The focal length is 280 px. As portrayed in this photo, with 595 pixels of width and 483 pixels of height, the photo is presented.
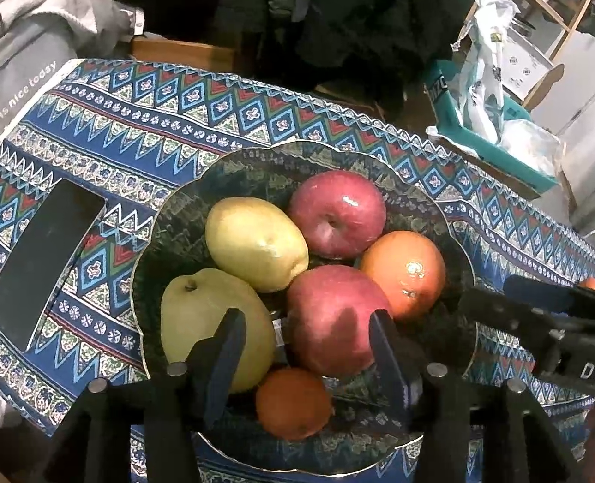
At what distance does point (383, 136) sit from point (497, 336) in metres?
0.254

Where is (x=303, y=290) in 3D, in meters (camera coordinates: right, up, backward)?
(0.003, -0.028, -0.162)

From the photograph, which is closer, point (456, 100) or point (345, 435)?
point (345, 435)

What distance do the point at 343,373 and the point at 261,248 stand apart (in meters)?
0.091

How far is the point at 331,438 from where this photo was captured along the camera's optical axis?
0.170 meters

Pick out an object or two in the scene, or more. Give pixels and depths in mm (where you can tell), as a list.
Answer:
- bowl (177, 216): 189 mm
- dark phone (45, 262)

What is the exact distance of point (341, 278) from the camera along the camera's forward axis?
0.165 m

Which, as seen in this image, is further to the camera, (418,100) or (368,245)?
(418,100)

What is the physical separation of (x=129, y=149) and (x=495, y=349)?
0.426 meters

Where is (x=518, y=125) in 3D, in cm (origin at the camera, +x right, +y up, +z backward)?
(48.0, 25.4, -43.8)

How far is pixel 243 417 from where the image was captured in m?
0.167

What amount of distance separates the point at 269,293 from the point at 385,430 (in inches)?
5.65

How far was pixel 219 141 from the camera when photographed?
0.270m

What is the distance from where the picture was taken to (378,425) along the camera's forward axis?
0.594 feet

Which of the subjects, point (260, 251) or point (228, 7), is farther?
point (228, 7)

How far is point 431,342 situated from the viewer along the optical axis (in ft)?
0.642

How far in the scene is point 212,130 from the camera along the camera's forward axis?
27.1cm

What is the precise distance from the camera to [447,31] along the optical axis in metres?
0.365
